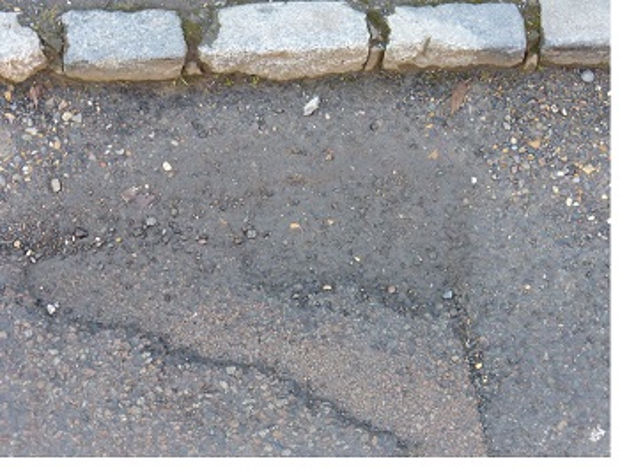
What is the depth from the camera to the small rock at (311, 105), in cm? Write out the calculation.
Opposite edges: (303, 114), (320, 98)
Physical size parallel to the image plane ≈ 3.9 cm
Size in the image = sqrt((320 - 303)^2 + (114 - 98)^2) = 23 px
Focal length ≈ 1020 px
Distance = focal length * physical size / size in the image = 1020 * 3.9 / 23 = 173.0 cm
